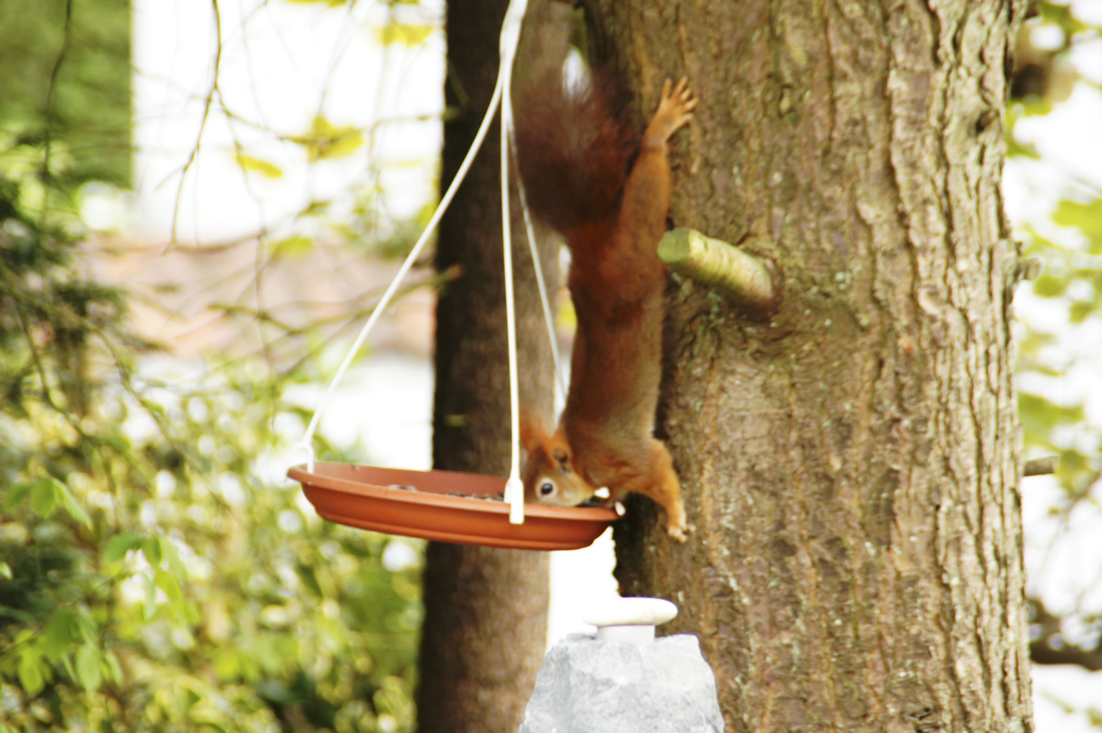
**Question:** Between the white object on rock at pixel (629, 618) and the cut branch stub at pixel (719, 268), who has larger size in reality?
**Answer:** cut branch stub

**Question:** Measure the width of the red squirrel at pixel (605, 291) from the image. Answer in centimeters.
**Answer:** 7.6

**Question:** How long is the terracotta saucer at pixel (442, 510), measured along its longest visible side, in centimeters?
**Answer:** 21.9

